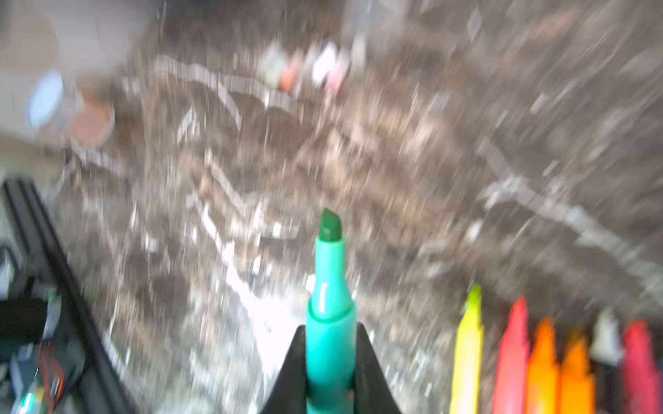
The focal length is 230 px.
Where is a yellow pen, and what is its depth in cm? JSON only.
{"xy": [470, 328], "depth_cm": 16.8}
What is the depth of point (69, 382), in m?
0.259
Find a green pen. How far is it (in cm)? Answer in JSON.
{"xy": [330, 309], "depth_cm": 7.1}
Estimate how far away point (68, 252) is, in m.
0.328
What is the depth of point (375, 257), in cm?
21.0
